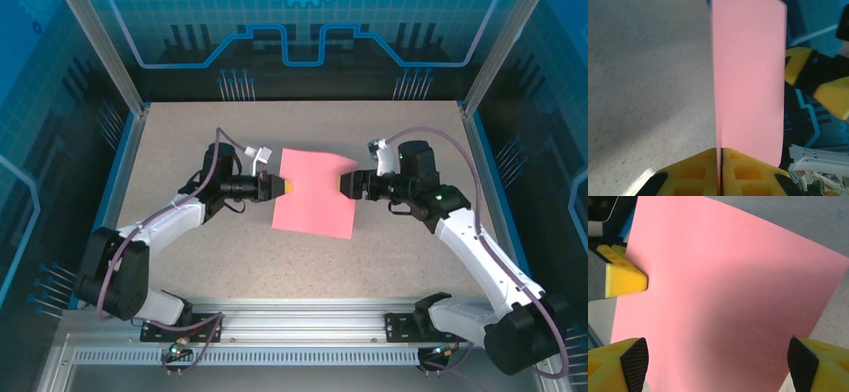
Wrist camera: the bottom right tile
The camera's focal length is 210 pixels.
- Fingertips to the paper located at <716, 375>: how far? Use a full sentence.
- The paper located at <716, 375> lies roughly 0.070 metres from the fingertips.
